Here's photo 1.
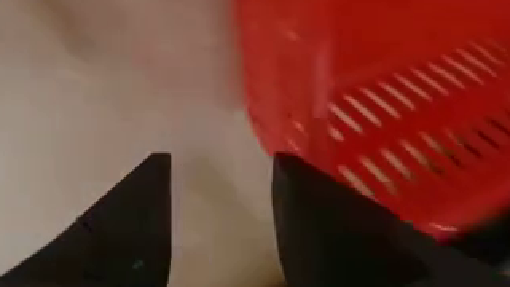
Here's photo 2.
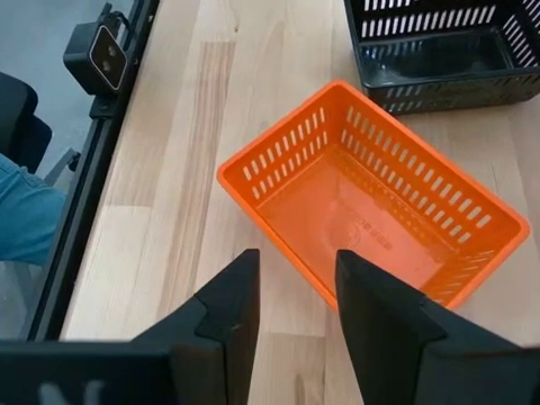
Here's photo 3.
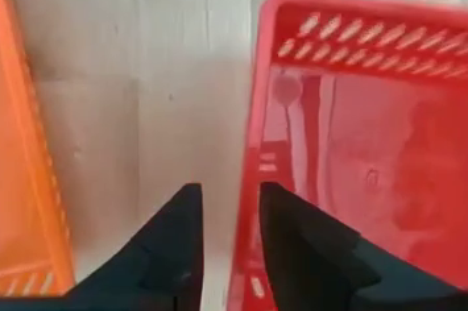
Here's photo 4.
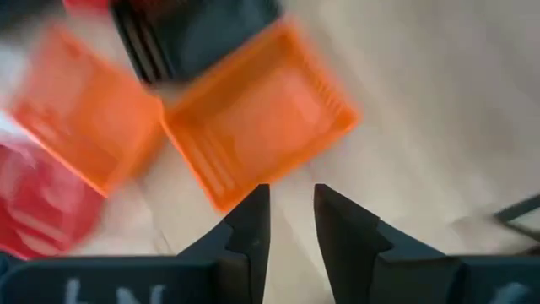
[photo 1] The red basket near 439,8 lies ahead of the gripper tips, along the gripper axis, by 6.4 cm.
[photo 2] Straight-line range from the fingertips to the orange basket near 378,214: 17.9 cm.
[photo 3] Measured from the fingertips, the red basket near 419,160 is 11.1 cm away.
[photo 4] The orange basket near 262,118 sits 30.6 cm from the camera.
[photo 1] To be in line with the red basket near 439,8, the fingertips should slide 7.1 cm to the right.
